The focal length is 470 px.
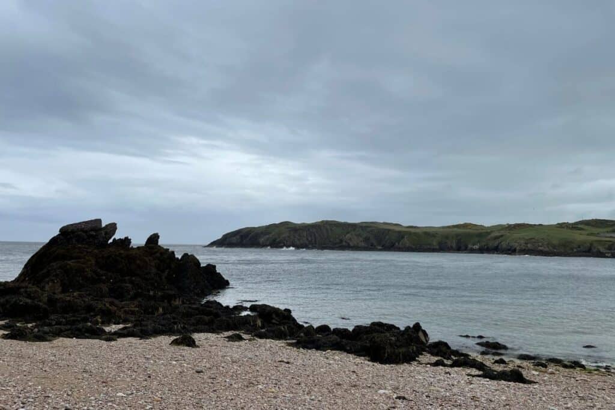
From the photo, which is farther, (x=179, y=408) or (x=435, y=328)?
(x=435, y=328)

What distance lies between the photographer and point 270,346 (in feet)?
66.2

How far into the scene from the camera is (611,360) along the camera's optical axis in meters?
21.0

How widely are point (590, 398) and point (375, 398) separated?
653 centimetres

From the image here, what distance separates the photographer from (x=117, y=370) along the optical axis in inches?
515

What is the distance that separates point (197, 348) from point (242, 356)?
7.26 feet

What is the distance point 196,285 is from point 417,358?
1234 inches

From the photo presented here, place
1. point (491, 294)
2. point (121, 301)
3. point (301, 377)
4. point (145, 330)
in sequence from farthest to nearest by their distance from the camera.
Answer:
1. point (491, 294)
2. point (121, 301)
3. point (145, 330)
4. point (301, 377)

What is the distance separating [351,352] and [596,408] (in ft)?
31.1

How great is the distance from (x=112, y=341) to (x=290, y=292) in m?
28.9

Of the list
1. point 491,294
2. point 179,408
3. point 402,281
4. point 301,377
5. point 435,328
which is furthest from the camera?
point 402,281

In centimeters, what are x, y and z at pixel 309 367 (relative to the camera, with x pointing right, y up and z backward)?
(7, -551, -1591)

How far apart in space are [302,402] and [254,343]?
1015 cm

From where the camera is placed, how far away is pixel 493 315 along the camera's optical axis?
33.7 m

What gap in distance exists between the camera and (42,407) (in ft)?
29.5

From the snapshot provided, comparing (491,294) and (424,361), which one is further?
(491,294)

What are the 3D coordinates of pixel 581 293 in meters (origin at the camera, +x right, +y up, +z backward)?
(29.19, -9.42, -49.91)

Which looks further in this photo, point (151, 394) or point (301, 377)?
point (301, 377)

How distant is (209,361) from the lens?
1546 centimetres

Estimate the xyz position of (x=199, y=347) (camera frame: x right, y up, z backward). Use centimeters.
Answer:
(-425, -563, -1842)

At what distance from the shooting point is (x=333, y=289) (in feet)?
165

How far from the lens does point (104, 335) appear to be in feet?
65.9

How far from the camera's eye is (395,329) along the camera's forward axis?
24812mm
